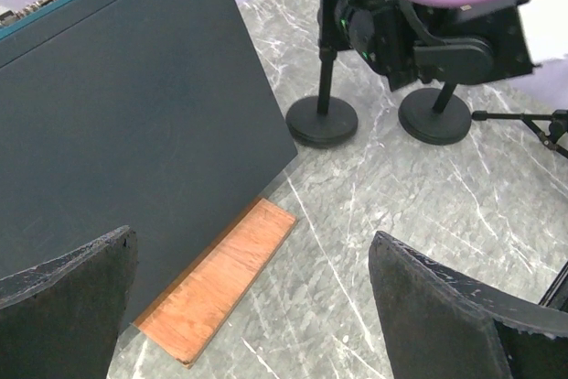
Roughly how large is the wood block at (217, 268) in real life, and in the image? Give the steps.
Real span: about 21.6 cm
Endpoints: (161, 346), (267, 201)
Apparent span = sqrt((267 - 161)^2 + (346 - 201)^2) = 180 px
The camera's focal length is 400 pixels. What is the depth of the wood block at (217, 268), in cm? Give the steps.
Depth = focal length * real span / apparent span = 400 * 21.6 / 180 = 48.0 cm
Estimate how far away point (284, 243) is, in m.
0.512
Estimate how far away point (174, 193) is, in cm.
42.8
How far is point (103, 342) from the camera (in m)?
0.117
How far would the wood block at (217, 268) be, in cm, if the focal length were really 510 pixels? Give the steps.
Depth = focal length * real span / apparent span = 510 * 21.6 / 180 = 61.2 cm
